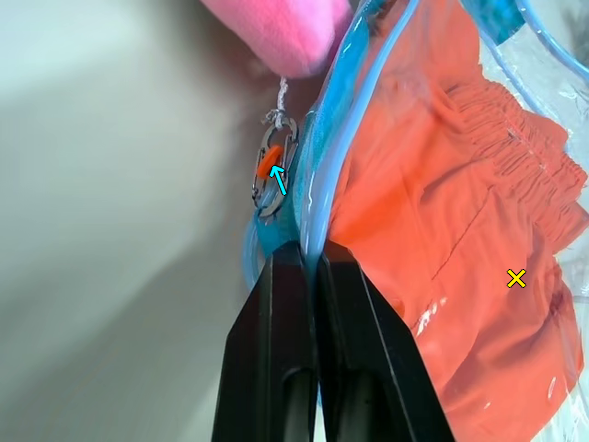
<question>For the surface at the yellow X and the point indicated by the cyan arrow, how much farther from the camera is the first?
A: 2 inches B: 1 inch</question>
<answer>A</answer>
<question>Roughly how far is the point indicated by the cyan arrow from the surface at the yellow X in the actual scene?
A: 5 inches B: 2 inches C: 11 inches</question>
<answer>A</answer>
